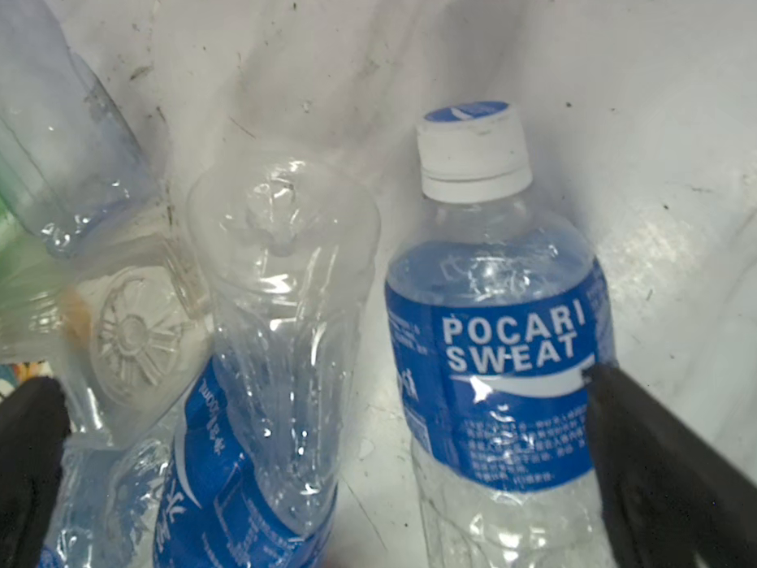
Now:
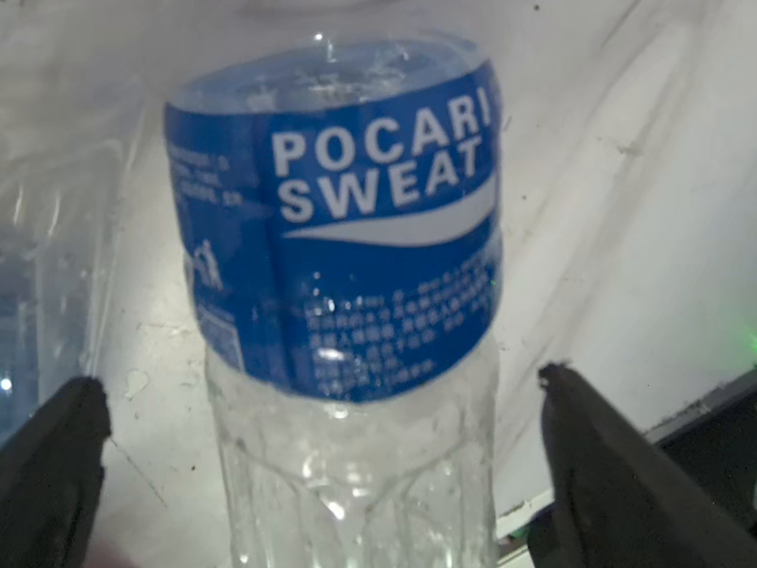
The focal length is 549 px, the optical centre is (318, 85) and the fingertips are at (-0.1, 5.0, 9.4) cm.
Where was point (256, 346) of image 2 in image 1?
[438, 440]
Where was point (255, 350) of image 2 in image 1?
[437, 443]
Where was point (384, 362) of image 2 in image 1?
[516, 467]
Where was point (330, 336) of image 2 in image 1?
[481, 443]
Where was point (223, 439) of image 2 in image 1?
[422, 499]
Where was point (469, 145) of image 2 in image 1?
[567, 338]
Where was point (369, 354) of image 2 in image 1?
[506, 460]
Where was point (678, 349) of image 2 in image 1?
out of view
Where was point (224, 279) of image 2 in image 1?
[419, 395]
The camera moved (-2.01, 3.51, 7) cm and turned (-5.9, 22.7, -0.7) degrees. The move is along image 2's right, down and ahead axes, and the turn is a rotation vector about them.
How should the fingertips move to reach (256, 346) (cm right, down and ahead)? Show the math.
Match in image 1: (438, 440)
Lens distortion: small
Corrected for the turn = (438, 440) rotated by (5.9, -22.7, 0.7) degrees = (213, 363)
Shift in x = 213 - 256 = -43 px
Pixels from centre = 213 - 318 = -105 px
Depth = (focal length * move right - pixels from centre * move ahead) / shift = (549 * (-2.01) - (-105) * 7) / (-43) = (-1103.49 - (-735)) / (-43) = -368.49 / (-43) = 8.6 cm
Right of the camera ~ -1.0 cm
Down from the camera ~ 3.8 cm
From the fingertips = (right, down, depth) - fingertips = (-1.0, 3.8, 8.6) - (-0.1, 5.0, 9.4) = (-0.9, -1.2, -0.8) cm
Would closing now pinch that exact spot? maybe
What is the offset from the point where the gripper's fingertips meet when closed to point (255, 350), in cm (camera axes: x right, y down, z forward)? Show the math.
Match in image 1: (437, 443)
Lens distortion: small
Corrected for the turn = (437, 443) rotated by (5.9, -22.7, 0.7) degrees = (212, 366)
Shift in x = 212 - 255 = -43 px
Pixels from centre = 212 - 318 = -106 px
Depth = (focal length * move right - pixels from centre * move ahead) / shift = (549 * (-2.01) - (-106) * 7) / (-43) = (-1103.49 - (-742)) / (-43) = -361.49 / (-43) = 8.4 cm
Right of the camera ~ -1.0 cm
Down from the camera ~ 3.8 cm
From the fingertips = (right, down, depth) - fingertips = (-1.0, 3.8, 8.4) - (-0.1, 5.0, 9.4) = (-0.9, -1.2, -1.0) cm
Would closing now pinch that exact spot? maybe
